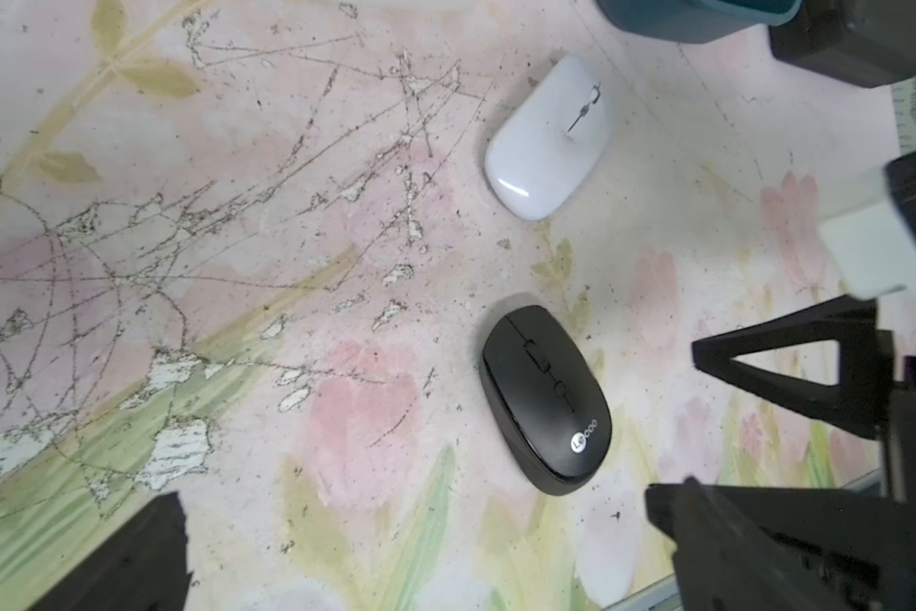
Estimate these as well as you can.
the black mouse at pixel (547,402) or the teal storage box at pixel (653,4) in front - The black mouse.
